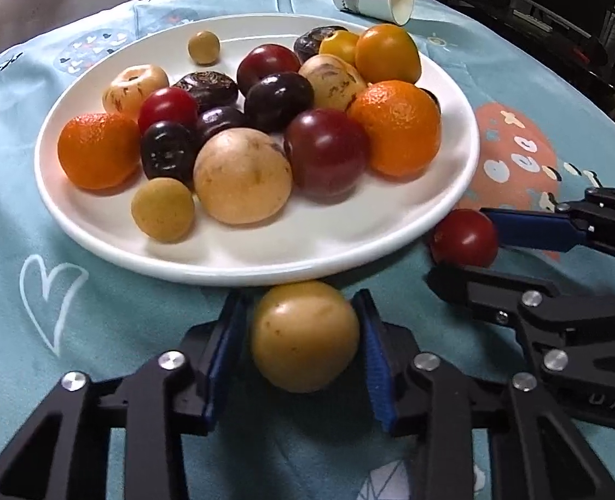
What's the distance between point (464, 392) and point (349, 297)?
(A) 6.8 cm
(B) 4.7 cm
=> (A) 6.8 cm
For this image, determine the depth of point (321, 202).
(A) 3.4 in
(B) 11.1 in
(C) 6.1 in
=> (C) 6.1 in
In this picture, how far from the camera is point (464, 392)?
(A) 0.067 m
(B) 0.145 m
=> (A) 0.067 m
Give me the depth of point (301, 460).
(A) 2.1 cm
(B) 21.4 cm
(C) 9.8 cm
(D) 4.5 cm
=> (C) 9.8 cm
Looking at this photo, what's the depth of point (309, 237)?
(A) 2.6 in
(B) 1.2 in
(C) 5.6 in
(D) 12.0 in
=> (C) 5.6 in
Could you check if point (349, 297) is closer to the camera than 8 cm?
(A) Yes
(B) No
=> (B) No
